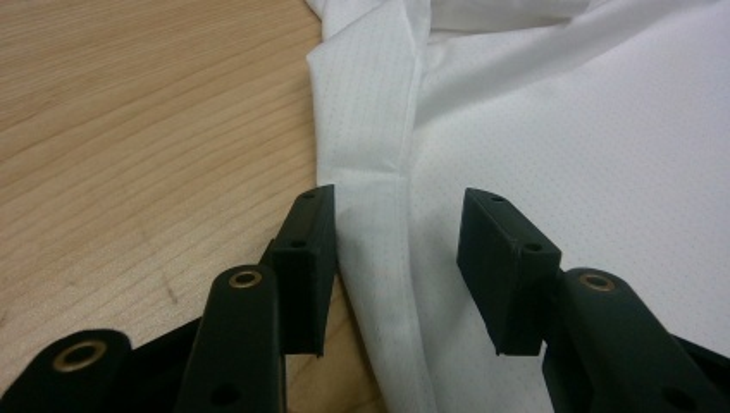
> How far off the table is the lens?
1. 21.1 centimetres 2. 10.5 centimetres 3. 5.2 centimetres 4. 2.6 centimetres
2. 10.5 centimetres
